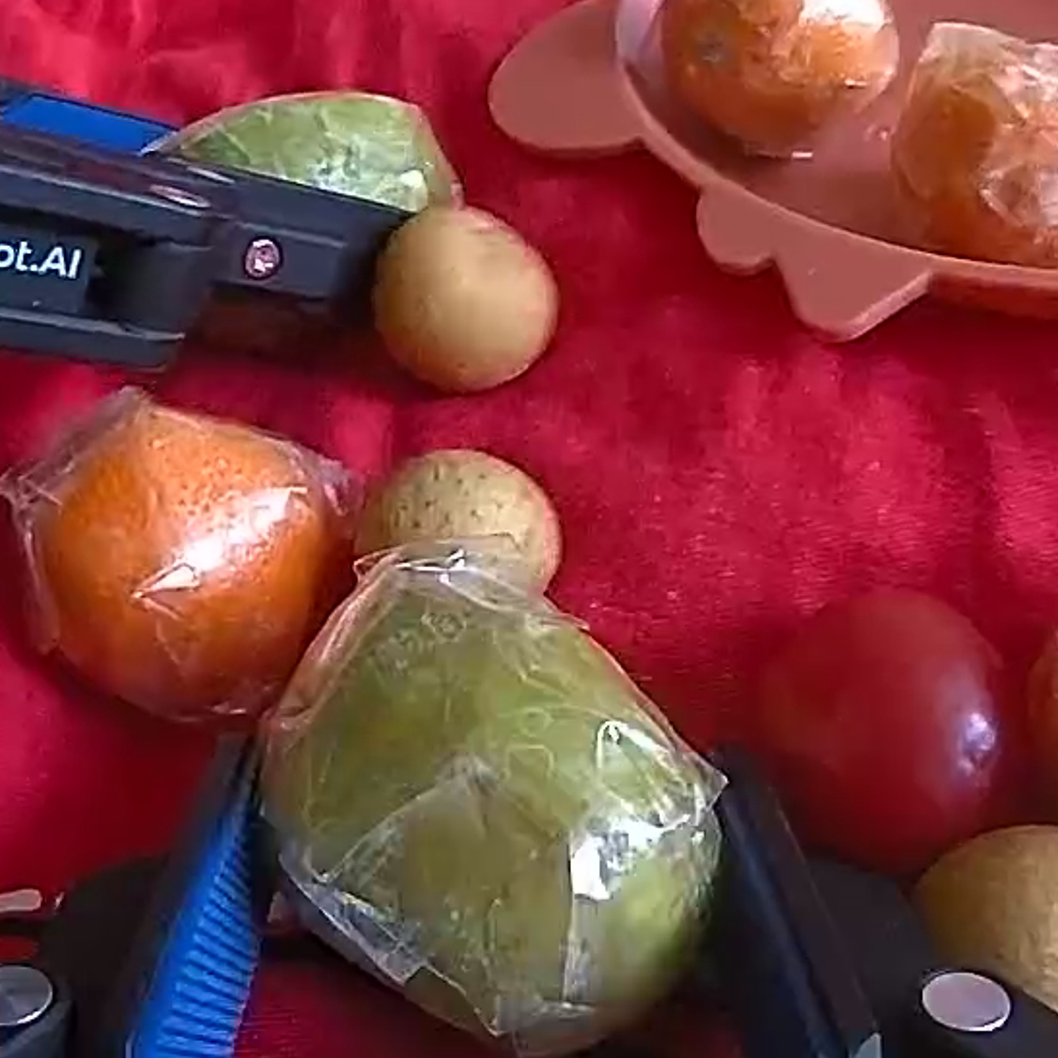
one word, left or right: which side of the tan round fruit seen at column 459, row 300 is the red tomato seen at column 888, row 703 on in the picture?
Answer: right
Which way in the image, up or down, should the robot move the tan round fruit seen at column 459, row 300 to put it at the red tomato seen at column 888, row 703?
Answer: down
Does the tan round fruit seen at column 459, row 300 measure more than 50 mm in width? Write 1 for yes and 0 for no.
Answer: 0
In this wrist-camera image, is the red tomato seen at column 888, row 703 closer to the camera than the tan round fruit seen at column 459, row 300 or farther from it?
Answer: closer
